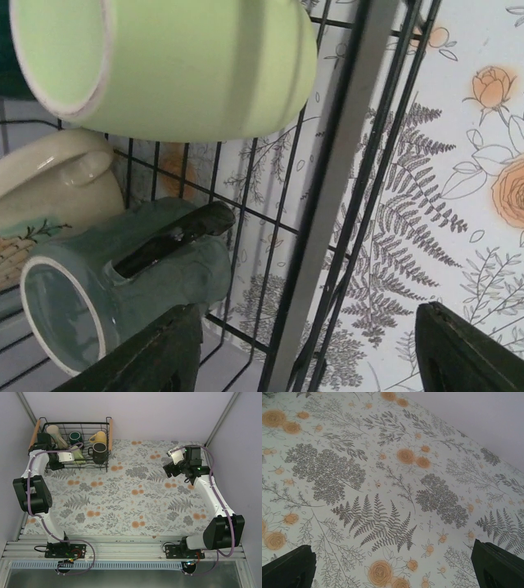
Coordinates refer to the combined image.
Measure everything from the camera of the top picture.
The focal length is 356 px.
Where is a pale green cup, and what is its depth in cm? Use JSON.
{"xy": [173, 65], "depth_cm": 11.5}
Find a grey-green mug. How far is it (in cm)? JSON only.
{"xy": [189, 281], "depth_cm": 20.7}
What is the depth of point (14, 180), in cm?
19.8
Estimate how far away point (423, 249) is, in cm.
20.5
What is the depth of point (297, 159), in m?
0.227
